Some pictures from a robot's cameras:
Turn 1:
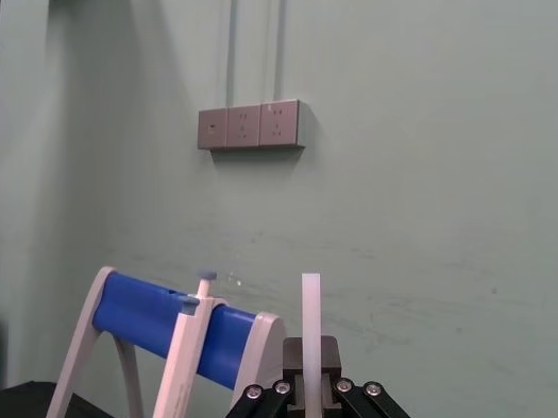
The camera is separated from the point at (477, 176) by 0.64 metres.
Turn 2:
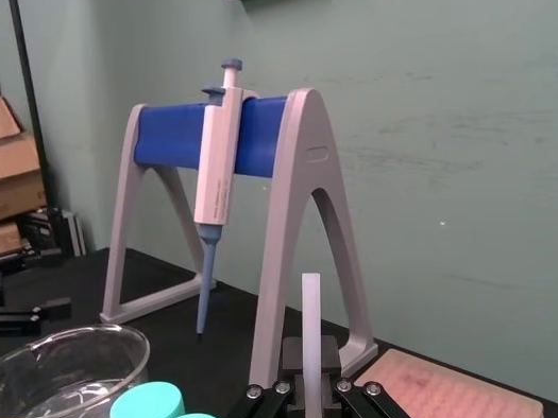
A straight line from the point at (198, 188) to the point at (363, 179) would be 0.45 metres long.
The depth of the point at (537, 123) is 0.55 metres.
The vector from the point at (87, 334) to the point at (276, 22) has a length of 0.69 metres.
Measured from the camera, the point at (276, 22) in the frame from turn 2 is 0.80 metres away.
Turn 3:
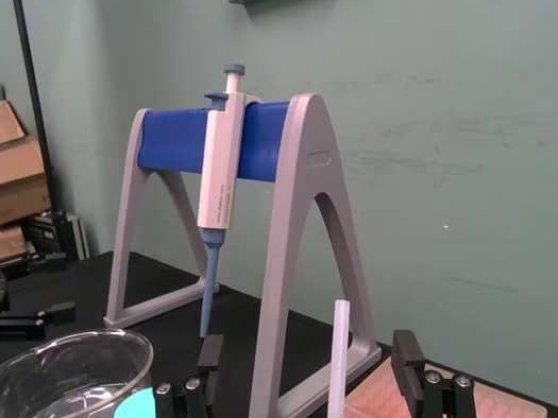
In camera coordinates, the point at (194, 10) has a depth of 0.96 metres.
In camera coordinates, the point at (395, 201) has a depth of 0.72 metres.
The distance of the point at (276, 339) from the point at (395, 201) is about 0.46 metres.
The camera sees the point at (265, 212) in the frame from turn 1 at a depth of 0.86 metres.
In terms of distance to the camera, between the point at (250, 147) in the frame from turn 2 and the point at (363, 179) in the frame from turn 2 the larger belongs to the point at (363, 179) in the frame from turn 2.
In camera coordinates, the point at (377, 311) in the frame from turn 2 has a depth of 0.79 metres.
